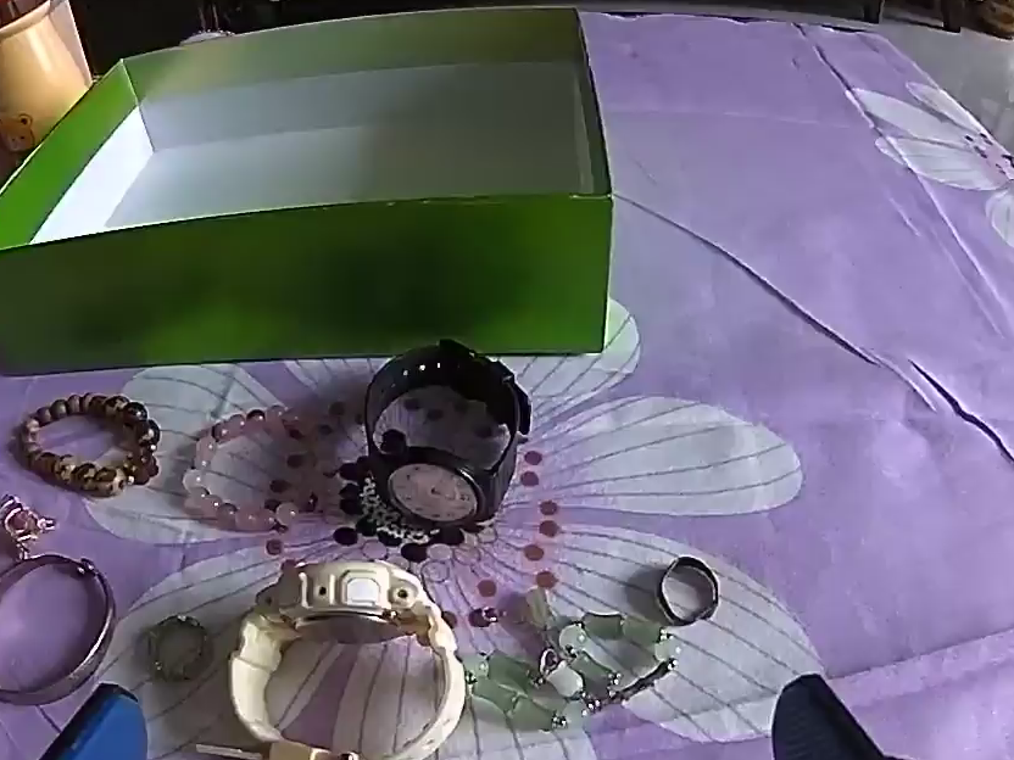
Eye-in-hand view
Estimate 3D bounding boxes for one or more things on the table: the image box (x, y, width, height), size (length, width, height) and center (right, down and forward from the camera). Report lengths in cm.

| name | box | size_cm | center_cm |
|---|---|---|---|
| black wristwatch | [363, 340, 167, 192] | [7.3, 5.7, 2.9] | [-2.3, 1.5, 25.4] |

